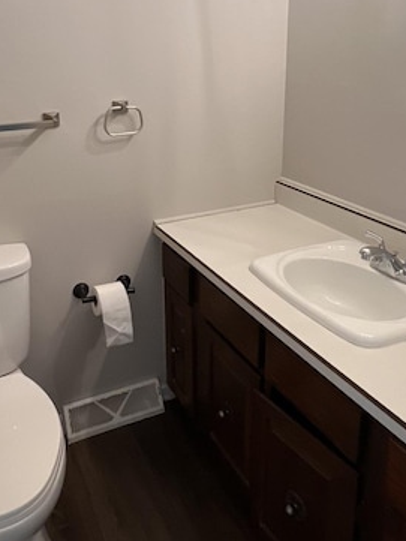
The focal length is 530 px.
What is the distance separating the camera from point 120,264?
2072 mm

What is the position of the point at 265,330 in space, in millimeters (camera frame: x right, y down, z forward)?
(168, 145, 1514)

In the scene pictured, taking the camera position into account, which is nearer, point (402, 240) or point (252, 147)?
point (402, 240)

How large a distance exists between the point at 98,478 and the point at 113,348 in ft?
1.51

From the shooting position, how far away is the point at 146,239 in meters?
2.08

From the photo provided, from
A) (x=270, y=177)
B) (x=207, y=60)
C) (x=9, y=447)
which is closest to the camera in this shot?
(x=9, y=447)

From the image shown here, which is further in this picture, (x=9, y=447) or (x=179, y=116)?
(x=179, y=116)

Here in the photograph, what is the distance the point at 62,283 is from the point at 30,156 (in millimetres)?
497

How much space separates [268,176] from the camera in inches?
87.8

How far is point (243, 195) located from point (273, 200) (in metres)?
0.16

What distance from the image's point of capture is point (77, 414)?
2.23 m

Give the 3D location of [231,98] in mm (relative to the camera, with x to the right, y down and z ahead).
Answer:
(111, -688, 2003)

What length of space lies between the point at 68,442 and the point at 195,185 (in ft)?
3.68

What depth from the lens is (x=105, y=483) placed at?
2041 millimetres

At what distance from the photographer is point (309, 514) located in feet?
4.93

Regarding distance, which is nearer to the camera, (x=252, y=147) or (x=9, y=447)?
(x=9, y=447)

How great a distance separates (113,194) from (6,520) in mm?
1051

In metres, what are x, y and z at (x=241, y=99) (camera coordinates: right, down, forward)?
(0.15, -0.69, 2.02)

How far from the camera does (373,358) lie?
4.18 feet

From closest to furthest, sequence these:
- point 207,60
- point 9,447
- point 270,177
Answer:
1. point 9,447
2. point 207,60
3. point 270,177

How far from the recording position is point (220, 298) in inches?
67.9

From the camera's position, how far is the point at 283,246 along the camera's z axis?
6.19 feet

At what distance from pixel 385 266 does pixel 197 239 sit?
64 centimetres
